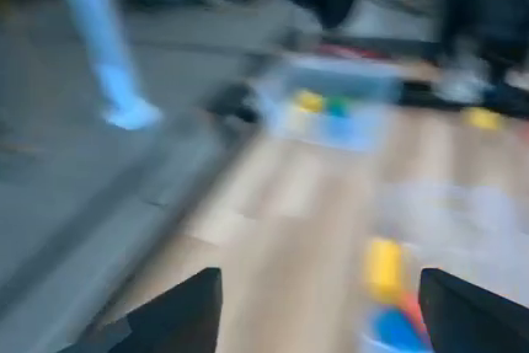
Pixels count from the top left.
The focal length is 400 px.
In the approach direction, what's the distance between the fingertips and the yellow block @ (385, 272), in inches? around 9.9 in
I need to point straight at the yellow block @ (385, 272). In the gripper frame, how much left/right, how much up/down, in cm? 8.6 cm right, then 13.1 cm down
